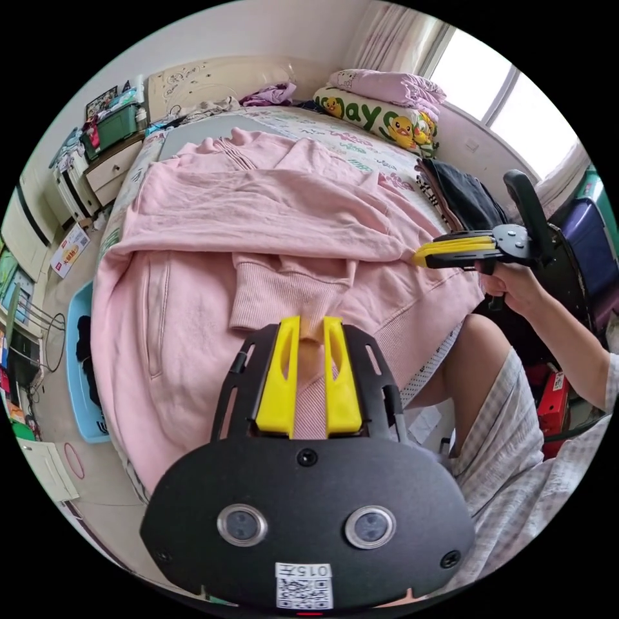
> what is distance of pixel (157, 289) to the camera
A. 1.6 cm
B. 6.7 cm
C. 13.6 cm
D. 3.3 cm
C
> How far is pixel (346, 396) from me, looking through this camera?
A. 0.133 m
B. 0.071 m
B
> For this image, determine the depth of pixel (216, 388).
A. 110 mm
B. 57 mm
A
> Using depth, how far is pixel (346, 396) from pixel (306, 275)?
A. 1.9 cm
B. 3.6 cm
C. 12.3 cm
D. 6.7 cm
C
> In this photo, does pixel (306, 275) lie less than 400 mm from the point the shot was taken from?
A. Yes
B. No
A
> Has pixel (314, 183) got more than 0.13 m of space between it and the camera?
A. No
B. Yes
B
